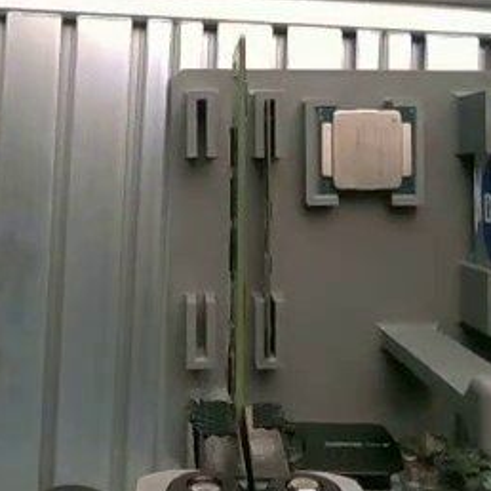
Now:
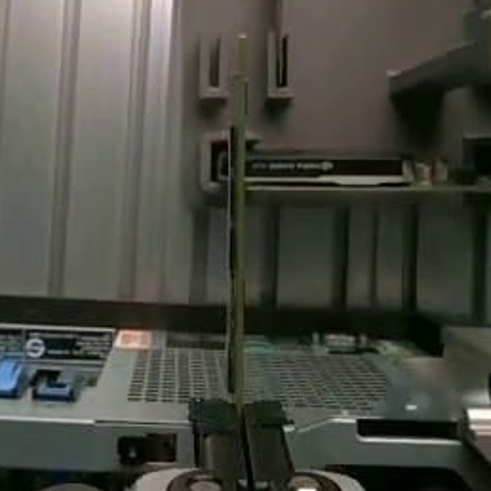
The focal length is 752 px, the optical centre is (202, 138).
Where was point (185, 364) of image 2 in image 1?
out of view
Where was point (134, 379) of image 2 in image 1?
out of view
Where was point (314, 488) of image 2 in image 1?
on the gripper
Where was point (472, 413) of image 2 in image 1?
out of view
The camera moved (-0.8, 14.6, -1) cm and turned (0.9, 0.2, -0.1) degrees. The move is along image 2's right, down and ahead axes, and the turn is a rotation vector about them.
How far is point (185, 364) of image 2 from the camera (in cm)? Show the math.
Match in image 1: out of view, so can't triangulate
Depth ≈ 33.1 cm
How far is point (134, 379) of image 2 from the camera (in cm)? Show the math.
Match in image 1: out of view, so can't triangulate
Depth ≈ 30.3 cm
